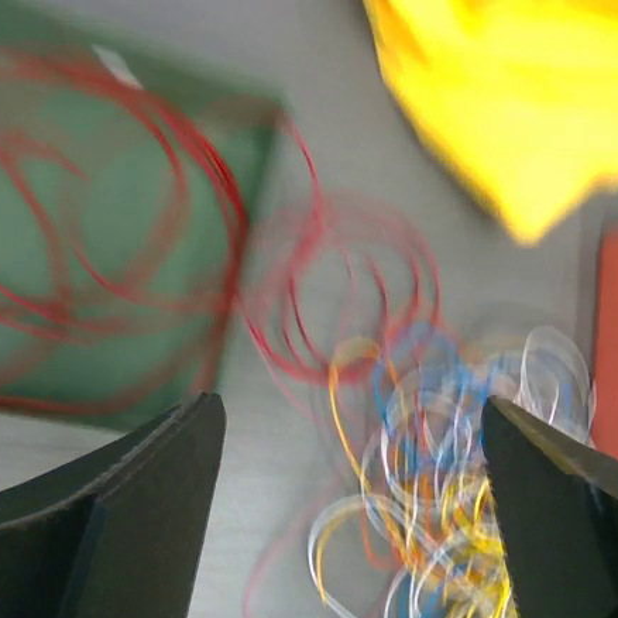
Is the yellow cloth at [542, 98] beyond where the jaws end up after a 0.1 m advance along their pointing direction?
Yes

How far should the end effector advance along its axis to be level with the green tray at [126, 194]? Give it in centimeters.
Something like 19.8 cm.

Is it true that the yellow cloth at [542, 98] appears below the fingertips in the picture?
No.

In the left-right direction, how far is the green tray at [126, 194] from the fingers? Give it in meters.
Estimate: 0.137 m left.

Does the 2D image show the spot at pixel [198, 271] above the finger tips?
Yes.

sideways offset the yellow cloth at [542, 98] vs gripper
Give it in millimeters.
Probably 131 mm right.

